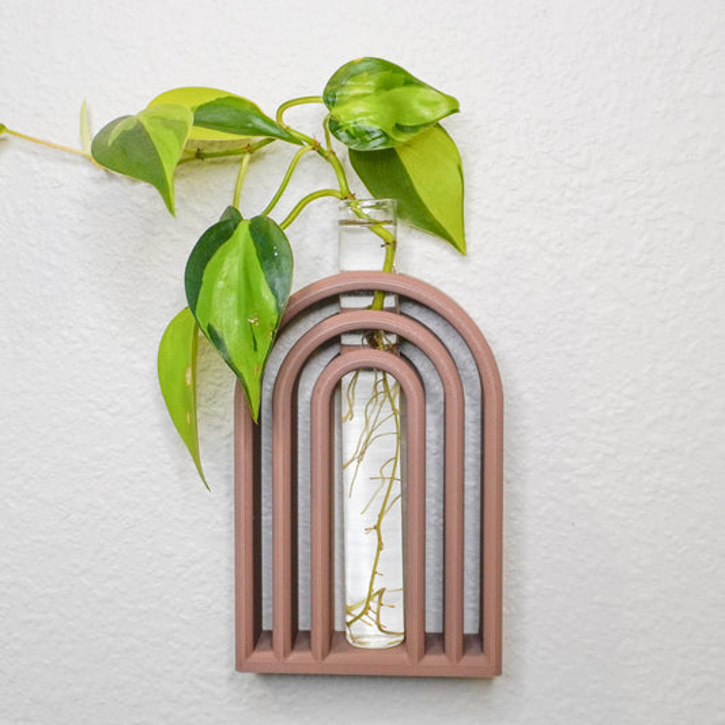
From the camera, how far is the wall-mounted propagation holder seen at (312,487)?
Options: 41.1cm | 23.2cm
41.1cm

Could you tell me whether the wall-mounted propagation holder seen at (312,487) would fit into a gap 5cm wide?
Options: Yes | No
No

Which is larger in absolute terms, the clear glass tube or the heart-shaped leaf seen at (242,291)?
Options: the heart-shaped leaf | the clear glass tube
the clear glass tube

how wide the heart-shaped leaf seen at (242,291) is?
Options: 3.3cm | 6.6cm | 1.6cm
3.3cm

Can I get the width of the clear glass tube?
2.0cm.

